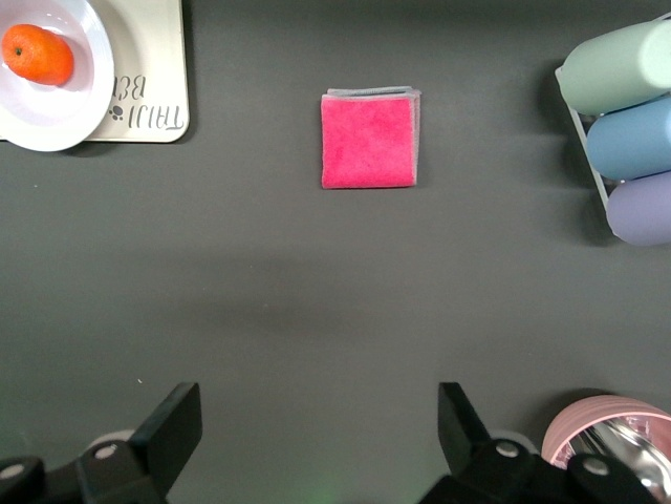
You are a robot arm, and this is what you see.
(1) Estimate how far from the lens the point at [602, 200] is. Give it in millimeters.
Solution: around 499 millimeters
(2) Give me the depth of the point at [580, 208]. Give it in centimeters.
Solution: around 51.1 centimeters
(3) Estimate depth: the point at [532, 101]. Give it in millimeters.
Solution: around 490 millimeters
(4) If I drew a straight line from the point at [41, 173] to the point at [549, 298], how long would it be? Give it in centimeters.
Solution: around 74.5 centimeters
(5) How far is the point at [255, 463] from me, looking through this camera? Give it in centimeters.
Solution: around 66.4 centimeters
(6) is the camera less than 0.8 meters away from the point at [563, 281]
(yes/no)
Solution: yes
